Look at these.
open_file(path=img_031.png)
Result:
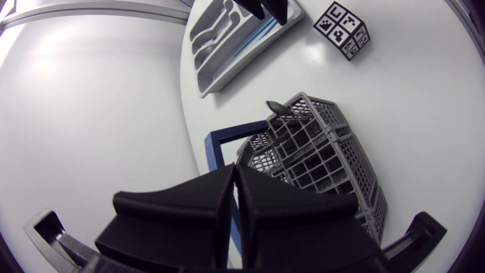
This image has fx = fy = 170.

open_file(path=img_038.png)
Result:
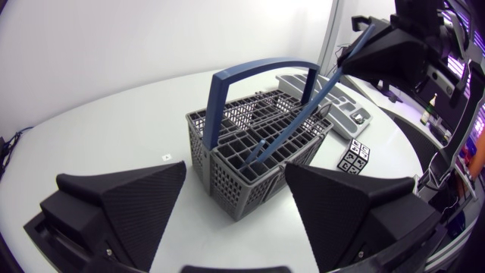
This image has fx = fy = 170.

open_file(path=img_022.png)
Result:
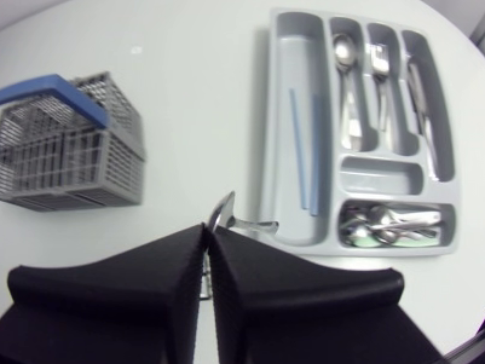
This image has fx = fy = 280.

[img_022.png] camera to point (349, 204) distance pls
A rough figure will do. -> 0.32 m
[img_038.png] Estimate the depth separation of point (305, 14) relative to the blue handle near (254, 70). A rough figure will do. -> 0.72 m
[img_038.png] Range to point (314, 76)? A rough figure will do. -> 0.28 m
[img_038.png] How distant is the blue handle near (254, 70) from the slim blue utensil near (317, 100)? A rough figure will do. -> 0.07 m
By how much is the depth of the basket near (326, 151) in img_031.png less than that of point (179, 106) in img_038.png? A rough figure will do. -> 0.31 m
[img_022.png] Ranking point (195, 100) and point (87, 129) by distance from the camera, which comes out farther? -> Point (195, 100)
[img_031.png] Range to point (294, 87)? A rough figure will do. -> 0.32 m
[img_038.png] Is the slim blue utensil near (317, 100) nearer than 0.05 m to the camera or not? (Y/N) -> N
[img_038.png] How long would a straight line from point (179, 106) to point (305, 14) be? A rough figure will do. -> 1.00 m
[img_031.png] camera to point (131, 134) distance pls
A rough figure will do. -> 0.58 m
